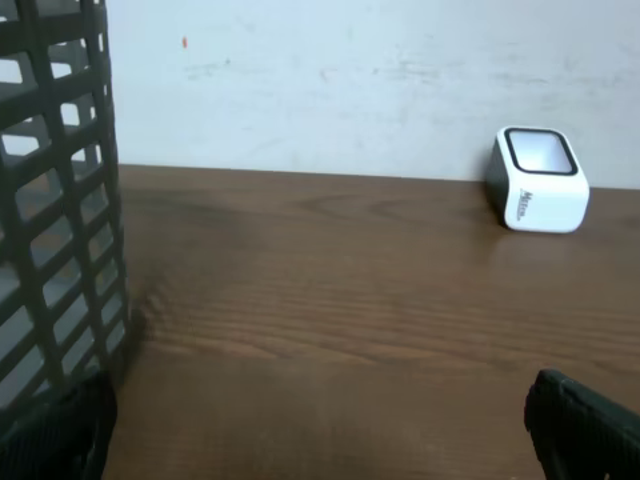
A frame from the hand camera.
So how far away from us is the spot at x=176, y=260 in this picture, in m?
Roughly 0.405m.
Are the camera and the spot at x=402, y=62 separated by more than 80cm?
No.
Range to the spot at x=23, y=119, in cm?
Roughly 15.5cm.
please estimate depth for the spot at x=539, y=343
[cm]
Roughly 33.6cm.
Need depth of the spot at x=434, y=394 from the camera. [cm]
Roughly 29.1cm.
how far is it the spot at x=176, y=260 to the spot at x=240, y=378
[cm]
Roughly 15.5cm.
